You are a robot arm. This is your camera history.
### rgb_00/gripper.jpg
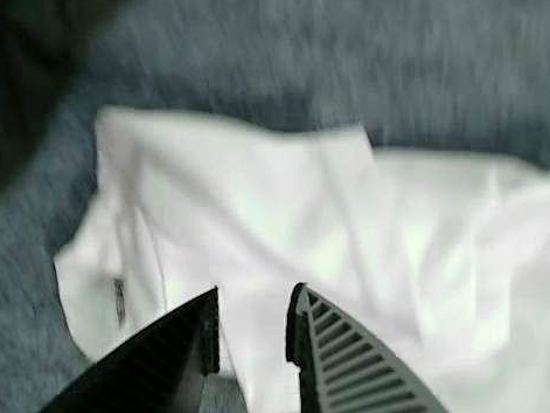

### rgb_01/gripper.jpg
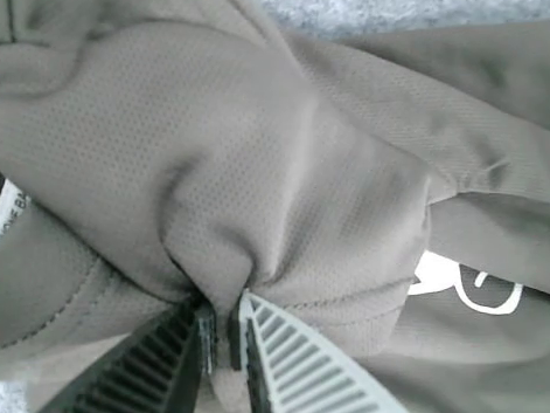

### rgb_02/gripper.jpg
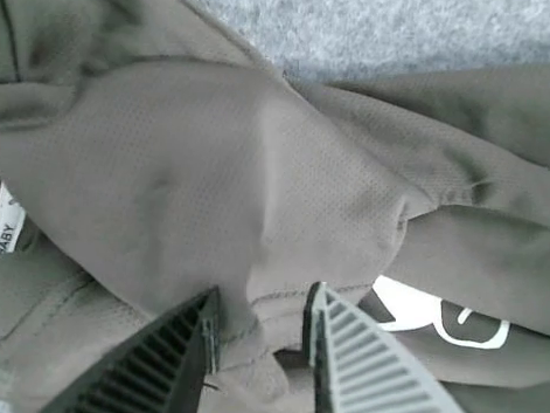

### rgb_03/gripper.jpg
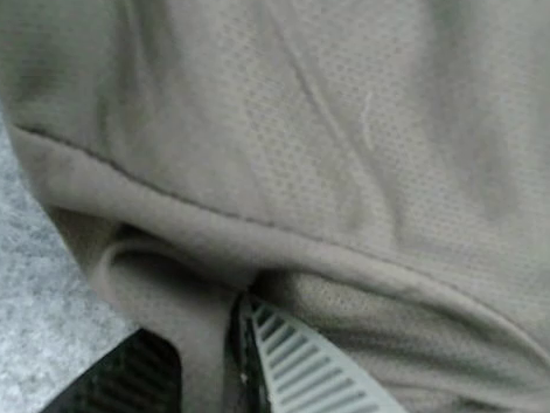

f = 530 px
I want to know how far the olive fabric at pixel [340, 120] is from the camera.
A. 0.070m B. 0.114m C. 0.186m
B
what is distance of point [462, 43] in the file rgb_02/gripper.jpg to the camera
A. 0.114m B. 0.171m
B
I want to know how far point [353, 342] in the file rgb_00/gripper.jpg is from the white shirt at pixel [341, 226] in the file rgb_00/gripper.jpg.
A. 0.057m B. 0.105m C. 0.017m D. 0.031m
B
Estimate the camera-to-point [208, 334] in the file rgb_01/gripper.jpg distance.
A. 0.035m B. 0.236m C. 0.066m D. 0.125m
D
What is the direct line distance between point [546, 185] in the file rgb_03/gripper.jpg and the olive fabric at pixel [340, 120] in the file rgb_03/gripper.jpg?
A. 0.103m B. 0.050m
B
